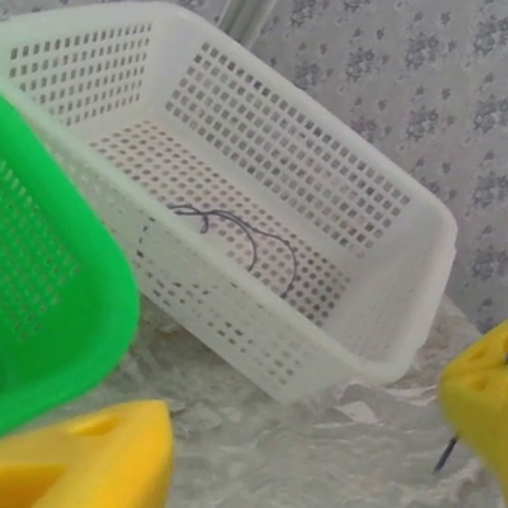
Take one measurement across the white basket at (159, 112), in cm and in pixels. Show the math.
Physical size ~ 34.5 cm
Opposite edges: (7, 21), (417, 347)
Apparent size = sqrt((417 - 7)**2 + (347 - 21)**2) = 524 px
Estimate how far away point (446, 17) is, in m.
0.681
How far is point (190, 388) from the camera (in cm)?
39.3
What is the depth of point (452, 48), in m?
0.682
